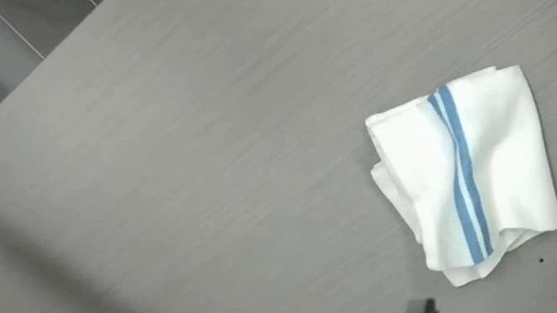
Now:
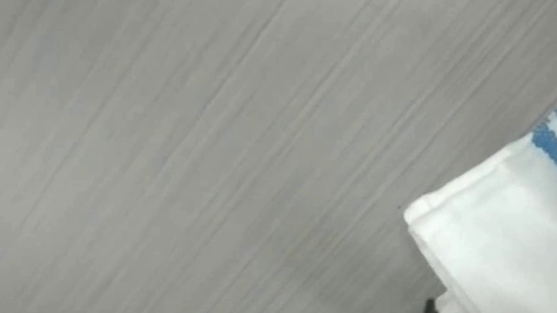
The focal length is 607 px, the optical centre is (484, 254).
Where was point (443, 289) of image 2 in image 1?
[379, 160]
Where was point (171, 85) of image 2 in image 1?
[262, 37]
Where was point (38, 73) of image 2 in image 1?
[195, 18]
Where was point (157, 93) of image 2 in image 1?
[254, 40]
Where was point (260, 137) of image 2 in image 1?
[301, 70]
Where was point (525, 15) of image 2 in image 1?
[435, 40]
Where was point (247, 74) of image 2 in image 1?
[300, 39]
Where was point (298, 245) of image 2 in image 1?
[310, 126]
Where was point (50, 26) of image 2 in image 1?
out of view
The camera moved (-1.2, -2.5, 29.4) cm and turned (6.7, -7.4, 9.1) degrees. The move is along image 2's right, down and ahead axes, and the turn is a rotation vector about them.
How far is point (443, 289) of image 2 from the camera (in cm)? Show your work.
Same point in image 1: (379, 160)
Lens distortion: small
Corrected for the turn = (379, 160) rotated by (-6.7, 7.4, -9.1) degrees = (451, 244)
Parallax in y = 244 - 289 = -45 px
Pixels from centre = 244 - 254 = -10 px
Depth = (focal length × move down - pixels from centre × move ahead) / parallax = (607 × (-2.5) - (-10) × 29.4) / (-45) = (-1517.5 - (-294)) / (-45) = -1223.5 / (-45) = 27.2 cm
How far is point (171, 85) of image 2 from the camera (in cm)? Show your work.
Same point in image 1: (262, 37)
Lens distortion: small
Corrected for the turn = (262, 37) rotated by (-6.7, 7.4, -9.1) degrees = (329, 150)
Parallax in x = 329 - 171 = 158 px
Pixels from centre = 329 - 484 = -155 px
Depth = (focal length × move right - pixels from centre × move ahead) / parallax = (607 × (-1.2) - (-155) × 29.4) / 158 = (-728.4 - (-4557)) / 158 = 3828.6 / 158 = 24.2 cm
